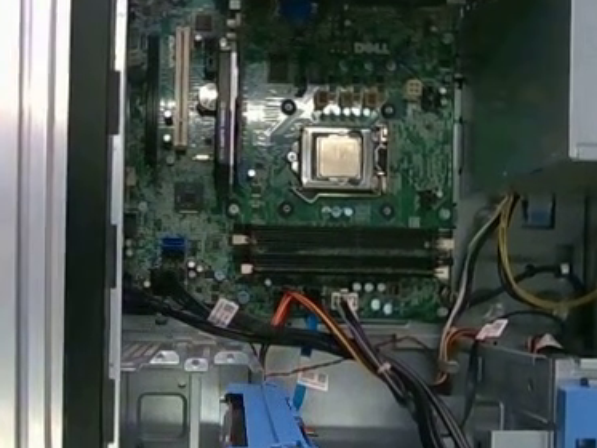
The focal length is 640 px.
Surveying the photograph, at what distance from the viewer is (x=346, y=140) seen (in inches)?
19.03

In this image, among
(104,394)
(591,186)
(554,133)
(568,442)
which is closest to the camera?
(104,394)

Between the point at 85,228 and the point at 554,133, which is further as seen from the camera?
the point at 554,133

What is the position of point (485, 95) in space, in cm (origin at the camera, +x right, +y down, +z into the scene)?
(13.0, -9.0, 47.1)

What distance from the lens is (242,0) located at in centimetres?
48.7

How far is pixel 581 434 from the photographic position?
328 mm

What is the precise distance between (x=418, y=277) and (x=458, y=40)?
0.183 metres

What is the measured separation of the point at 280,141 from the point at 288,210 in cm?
5.2

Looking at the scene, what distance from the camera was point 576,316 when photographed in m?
0.487

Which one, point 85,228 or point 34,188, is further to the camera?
point 34,188

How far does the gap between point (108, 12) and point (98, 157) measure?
7.3 centimetres

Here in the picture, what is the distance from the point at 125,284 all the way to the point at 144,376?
0.239 feet

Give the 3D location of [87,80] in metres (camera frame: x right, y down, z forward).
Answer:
(-0.104, -0.070, 0.310)

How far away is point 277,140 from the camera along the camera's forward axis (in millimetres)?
480

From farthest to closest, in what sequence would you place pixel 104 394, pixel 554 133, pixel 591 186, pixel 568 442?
pixel 591 186 > pixel 554 133 > pixel 568 442 > pixel 104 394

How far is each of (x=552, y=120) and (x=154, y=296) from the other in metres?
0.276

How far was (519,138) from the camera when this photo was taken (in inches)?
16.30

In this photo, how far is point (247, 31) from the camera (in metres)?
0.487

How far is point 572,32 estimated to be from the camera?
0.363 metres

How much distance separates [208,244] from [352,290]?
0.365 feet

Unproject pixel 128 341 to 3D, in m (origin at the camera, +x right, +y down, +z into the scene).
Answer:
(-0.125, 0.086, 0.452)

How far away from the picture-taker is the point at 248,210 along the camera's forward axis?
1.548 ft

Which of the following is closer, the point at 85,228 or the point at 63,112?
the point at 85,228
